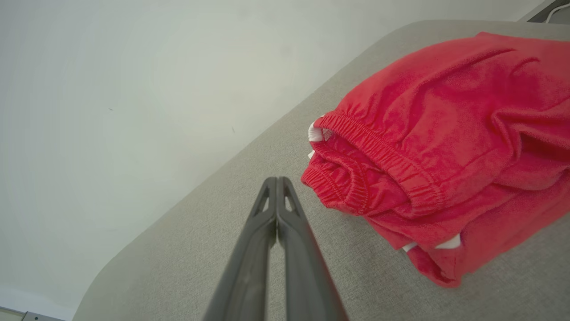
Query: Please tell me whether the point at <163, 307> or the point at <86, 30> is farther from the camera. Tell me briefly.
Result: It's the point at <86, 30>.
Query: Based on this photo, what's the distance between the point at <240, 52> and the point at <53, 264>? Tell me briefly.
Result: Roughly 0.909 metres.
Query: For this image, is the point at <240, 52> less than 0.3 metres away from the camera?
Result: No
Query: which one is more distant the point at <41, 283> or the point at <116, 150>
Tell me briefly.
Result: The point at <41, 283> is the farther one.
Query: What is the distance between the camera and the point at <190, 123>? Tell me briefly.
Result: Around 0.538 metres.
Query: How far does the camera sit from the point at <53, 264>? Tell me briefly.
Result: The point at <53, 264> sits about 0.686 metres away.
